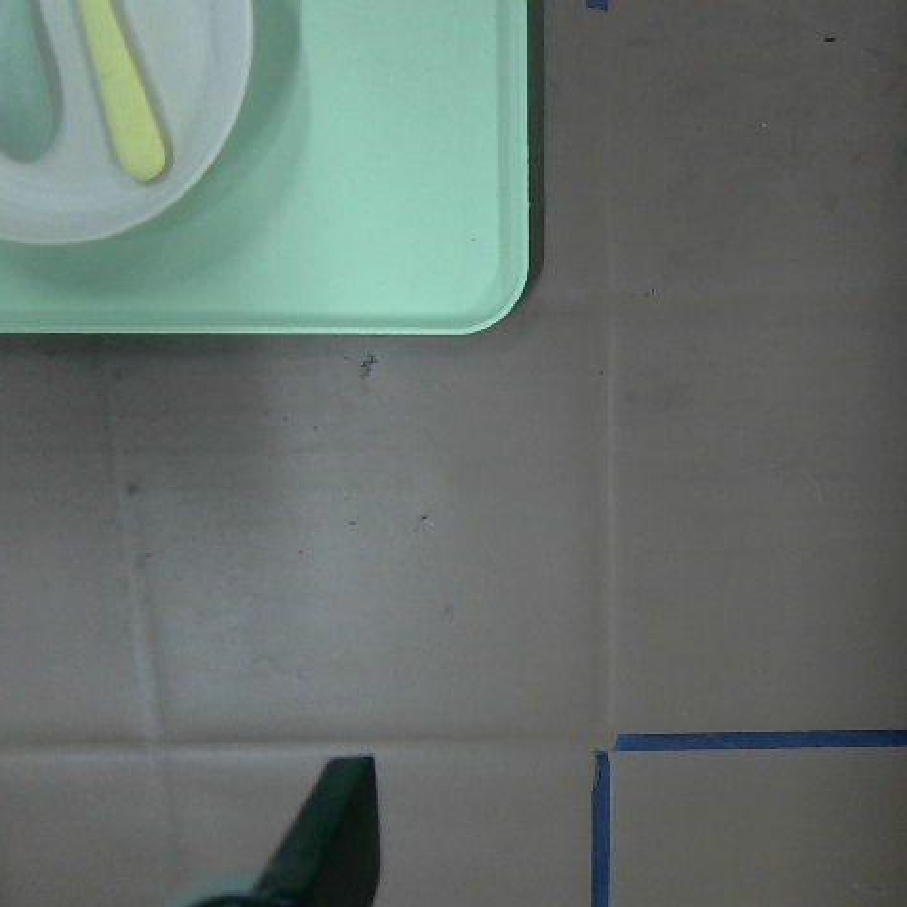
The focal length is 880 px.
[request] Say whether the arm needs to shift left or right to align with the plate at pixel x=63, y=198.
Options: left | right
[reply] left
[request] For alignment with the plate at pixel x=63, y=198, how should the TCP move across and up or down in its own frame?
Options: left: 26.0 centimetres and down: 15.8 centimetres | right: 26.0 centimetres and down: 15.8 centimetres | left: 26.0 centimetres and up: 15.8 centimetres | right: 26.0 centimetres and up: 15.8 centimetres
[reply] left: 26.0 centimetres and up: 15.8 centimetres
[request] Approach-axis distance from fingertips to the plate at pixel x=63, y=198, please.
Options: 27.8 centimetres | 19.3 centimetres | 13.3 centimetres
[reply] 27.8 centimetres
